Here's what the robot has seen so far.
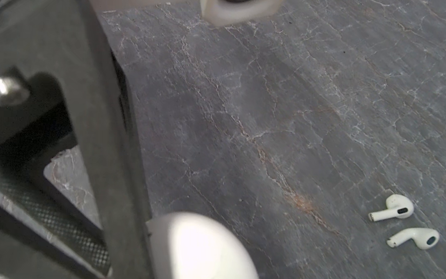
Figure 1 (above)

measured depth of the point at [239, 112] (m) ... 0.259
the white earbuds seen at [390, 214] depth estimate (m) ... 0.222
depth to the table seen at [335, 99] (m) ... 0.291
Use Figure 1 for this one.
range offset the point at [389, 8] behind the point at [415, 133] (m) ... 0.114
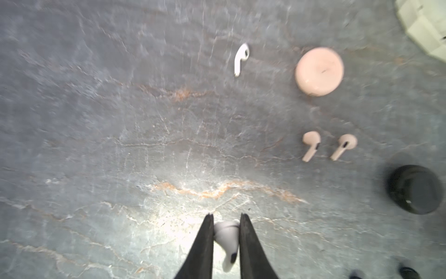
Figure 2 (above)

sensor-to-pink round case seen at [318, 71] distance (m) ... 0.170
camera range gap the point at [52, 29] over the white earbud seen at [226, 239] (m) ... 0.099
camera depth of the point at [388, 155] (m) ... 0.187
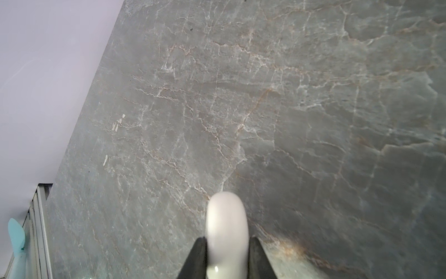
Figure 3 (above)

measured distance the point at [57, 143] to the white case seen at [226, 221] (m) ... 0.484
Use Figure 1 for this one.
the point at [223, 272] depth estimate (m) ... 0.082
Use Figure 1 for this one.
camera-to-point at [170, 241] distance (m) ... 0.082
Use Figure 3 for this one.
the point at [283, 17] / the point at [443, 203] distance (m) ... 0.139
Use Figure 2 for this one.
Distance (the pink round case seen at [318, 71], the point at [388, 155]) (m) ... 0.129
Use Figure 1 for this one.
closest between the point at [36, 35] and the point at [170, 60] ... point at [36, 35]
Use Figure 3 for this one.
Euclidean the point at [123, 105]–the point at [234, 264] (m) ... 0.263
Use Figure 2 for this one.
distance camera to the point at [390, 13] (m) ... 0.198
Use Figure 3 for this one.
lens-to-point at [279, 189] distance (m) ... 0.125
